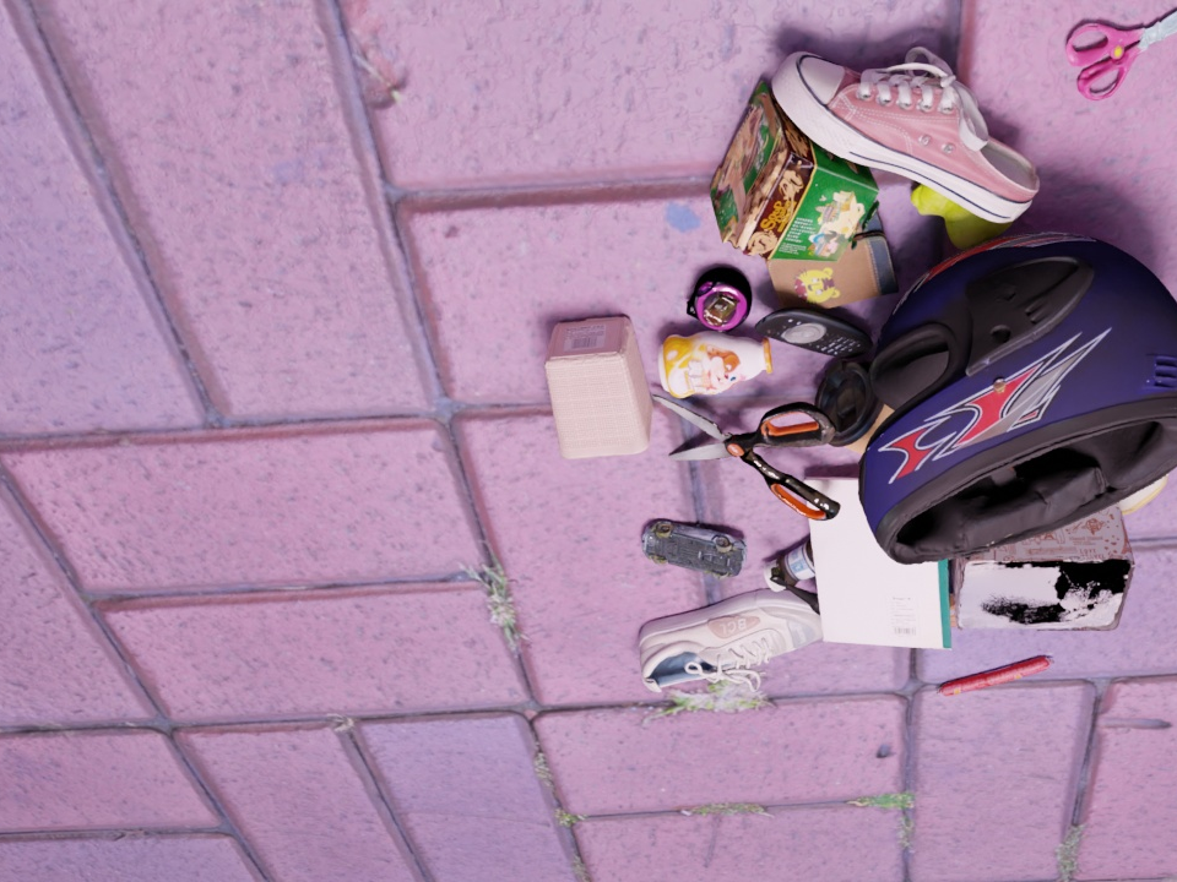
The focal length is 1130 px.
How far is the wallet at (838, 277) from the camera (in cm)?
104.9
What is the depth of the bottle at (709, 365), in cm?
109.7
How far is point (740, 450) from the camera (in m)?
1.13
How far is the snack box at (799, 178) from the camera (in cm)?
96.3
